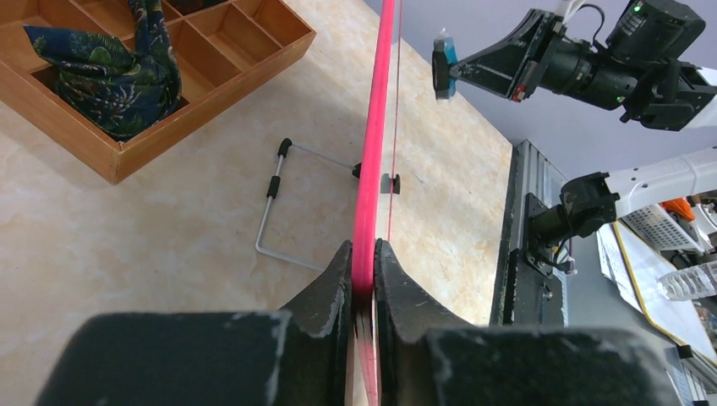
Tell me how much farther the gripper must advance to line up with the wooden tray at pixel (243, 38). Round it.

39 centimeters

Compute the distance from the fingertips to the patterned cloth at pixel (117, 84). Round it.

27 centimeters

does the gripper need to shift left to line up with the wooden tray
(Y/N)

Y

